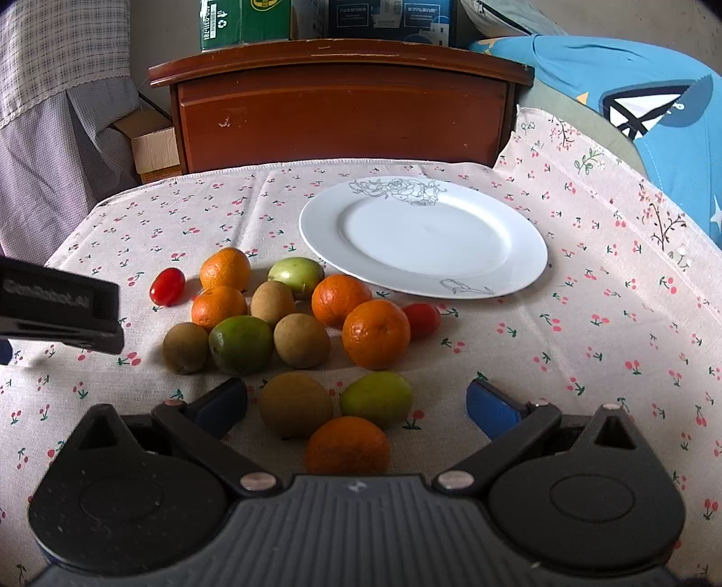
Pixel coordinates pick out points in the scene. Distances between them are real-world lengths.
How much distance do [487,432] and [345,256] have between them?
152 mm

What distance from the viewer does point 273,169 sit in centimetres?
39.5

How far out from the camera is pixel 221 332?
15.2cm

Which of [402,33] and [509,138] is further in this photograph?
[402,33]

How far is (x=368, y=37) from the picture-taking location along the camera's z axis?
48.3 cm

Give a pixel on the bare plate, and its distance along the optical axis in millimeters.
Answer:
(518, 270), 221 millimeters

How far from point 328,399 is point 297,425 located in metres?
0.017

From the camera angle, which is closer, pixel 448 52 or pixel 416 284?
pixel 416 284

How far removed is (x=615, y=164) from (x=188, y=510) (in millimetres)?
368

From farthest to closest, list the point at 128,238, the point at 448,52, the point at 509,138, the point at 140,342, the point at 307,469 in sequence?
the point at 509,138
the point at 448,52
the point at 128,238
the point at 140,342
the point at 307,469

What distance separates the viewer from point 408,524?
4.5cm

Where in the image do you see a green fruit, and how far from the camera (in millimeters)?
(377, 399), 133 millimeters

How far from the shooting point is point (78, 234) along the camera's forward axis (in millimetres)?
291

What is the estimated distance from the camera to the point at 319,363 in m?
0.164

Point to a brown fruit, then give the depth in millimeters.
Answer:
(296, 404), 129 millimeters

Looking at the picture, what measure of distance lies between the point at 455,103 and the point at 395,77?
86 millimetres

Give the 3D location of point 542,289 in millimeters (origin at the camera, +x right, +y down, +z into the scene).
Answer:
(138, -10, 223)

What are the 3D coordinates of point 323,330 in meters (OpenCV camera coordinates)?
(-0.016, 0.013, 0.164)

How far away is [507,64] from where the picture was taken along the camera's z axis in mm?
318

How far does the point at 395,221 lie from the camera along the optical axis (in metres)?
0.285
